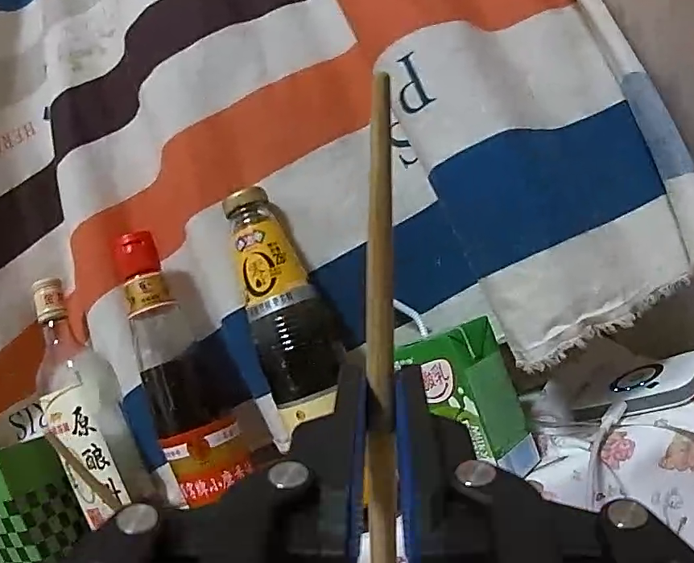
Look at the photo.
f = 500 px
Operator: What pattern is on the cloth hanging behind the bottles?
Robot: It has wide stripes in orange, blue, white and a dark colour.
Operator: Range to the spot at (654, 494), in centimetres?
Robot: approx. 24.0 centimeters
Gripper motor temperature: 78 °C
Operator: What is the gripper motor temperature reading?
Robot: 78 °C
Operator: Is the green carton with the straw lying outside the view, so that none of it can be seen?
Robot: No, it's in view.
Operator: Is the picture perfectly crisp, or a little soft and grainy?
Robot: A little soft and grainy.
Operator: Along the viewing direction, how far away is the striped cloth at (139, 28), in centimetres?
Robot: approx. 35.5 centimeters
